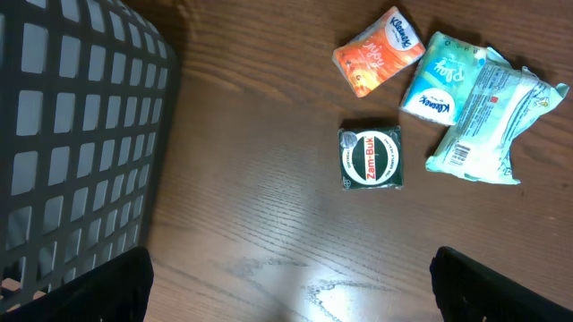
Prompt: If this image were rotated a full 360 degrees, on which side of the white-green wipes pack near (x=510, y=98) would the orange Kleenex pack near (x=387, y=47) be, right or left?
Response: left

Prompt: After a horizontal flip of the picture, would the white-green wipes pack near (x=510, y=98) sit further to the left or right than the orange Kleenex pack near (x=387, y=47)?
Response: left

